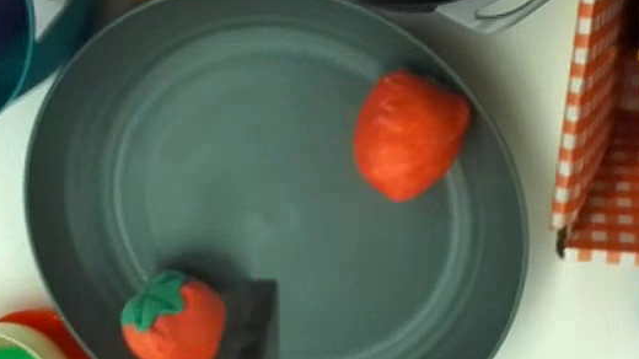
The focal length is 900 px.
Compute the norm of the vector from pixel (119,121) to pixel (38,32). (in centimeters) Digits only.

9.2

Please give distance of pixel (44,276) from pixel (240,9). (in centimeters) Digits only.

17.7

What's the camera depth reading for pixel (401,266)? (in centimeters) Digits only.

46.4

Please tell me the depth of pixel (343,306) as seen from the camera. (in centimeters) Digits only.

48.0

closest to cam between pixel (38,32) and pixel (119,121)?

pixel (38,32)

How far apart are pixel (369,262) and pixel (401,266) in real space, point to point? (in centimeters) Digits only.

1.7

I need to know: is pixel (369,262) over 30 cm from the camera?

yes

